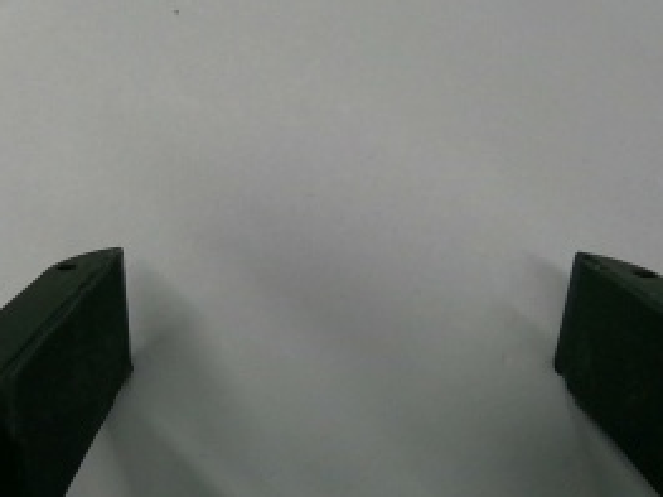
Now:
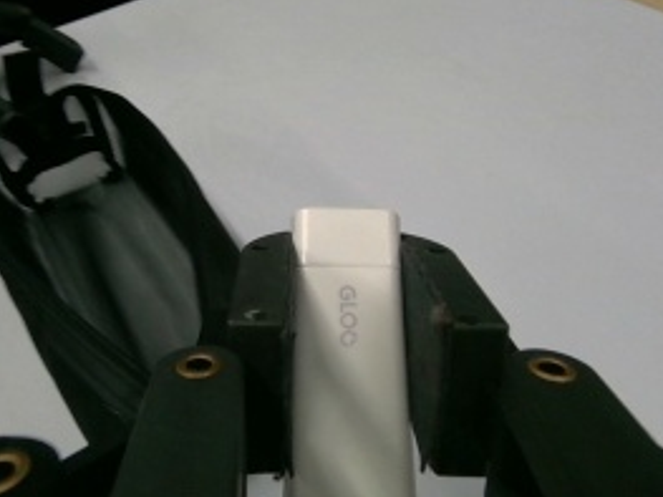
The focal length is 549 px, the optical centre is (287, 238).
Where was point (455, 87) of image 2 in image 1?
out of view
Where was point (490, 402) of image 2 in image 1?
on the gripper
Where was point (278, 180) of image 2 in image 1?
out of view
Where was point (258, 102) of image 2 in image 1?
out of view
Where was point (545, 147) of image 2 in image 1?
out of view
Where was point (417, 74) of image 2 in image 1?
out of view
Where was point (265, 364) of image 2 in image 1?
on the gripper
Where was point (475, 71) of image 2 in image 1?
out of view
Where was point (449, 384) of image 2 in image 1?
on the gripper
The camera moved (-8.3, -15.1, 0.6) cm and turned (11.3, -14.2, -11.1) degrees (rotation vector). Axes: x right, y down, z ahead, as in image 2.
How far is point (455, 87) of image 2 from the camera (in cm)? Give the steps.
In image 1: out of view, so can't triangulate
Depth ≈ 34.2 cm
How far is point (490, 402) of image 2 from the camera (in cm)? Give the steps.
In image 1: it moves with the camera, so can't triangulate
Depth ≈ 7.3 cm
